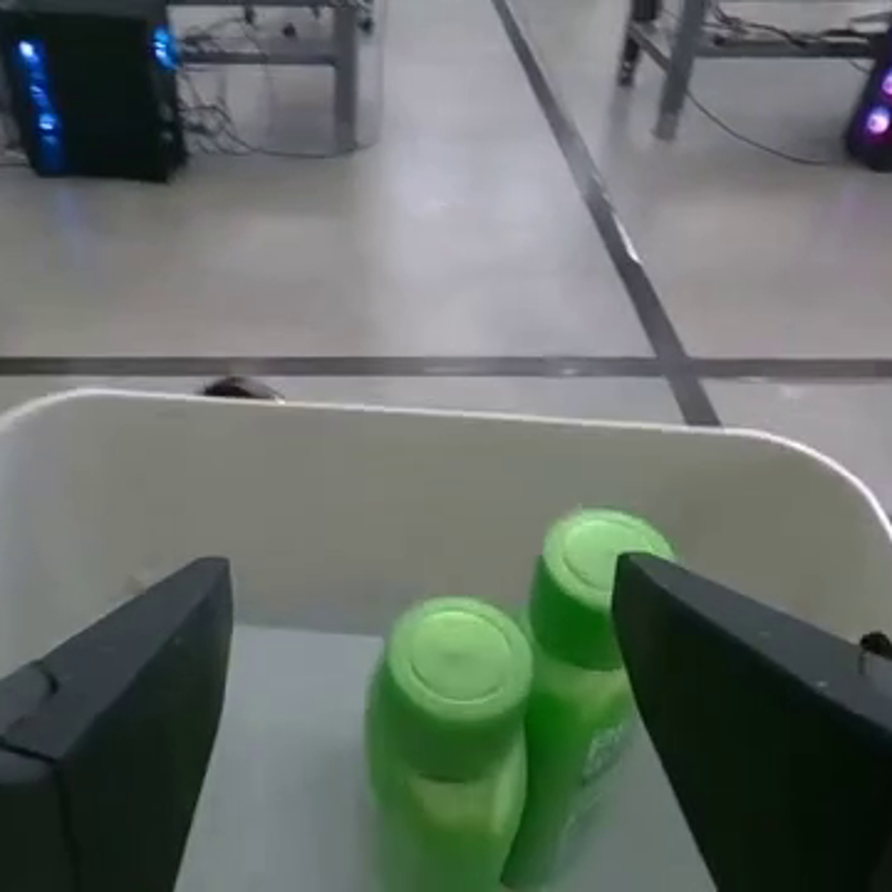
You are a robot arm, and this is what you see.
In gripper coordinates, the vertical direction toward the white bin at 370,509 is down.
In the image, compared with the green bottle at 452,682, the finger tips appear higher.
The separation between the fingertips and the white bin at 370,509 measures 0.098 m.
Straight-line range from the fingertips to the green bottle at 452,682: 0.017 m.
